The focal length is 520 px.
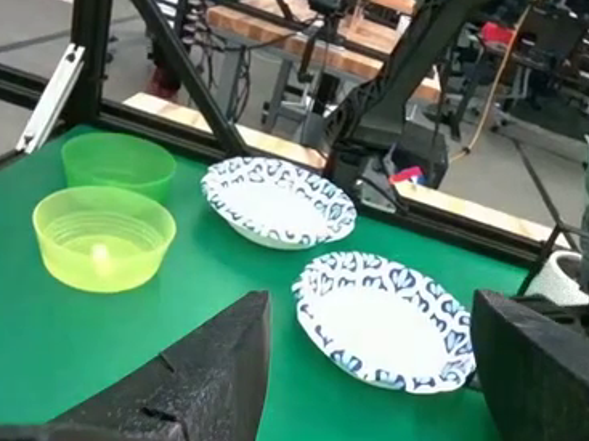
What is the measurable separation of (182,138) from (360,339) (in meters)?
0.409

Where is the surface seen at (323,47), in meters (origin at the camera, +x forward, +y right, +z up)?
(1.628, 0.092, 0.535)

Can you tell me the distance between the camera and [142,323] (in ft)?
1.449

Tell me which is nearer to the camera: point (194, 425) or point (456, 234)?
point (194, 425)

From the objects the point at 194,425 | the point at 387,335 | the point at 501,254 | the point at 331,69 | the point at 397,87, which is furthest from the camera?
the point at 331,69

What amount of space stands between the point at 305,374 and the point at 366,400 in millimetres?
55

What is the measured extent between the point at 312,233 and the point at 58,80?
1.234ft

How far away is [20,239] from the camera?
495mm

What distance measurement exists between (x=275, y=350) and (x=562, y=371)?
1.301ft

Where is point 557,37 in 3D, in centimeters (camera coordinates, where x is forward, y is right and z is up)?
(346.5, 180.0, 125.2)

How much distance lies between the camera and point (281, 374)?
431 mm

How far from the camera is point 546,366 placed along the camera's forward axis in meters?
0.075

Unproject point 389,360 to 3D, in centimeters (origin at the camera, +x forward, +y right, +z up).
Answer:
(46.1, 8.5, -12.5)

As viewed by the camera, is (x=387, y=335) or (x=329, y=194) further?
(x=329, y=194)

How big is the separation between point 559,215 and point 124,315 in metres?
3.081

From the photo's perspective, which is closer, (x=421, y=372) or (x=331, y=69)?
(x=421, y=372)

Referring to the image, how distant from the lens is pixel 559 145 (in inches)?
168.09

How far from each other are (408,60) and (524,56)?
11.633 feet

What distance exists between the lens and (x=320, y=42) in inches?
64.53

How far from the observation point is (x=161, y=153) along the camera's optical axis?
632mm

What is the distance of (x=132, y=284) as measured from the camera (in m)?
0.471

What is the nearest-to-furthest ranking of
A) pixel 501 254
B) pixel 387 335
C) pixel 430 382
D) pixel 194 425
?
pixel 194 425
pixel 430 382
pixel 387 335
pixel 501 254

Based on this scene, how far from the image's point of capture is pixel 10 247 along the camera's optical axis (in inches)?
19.02
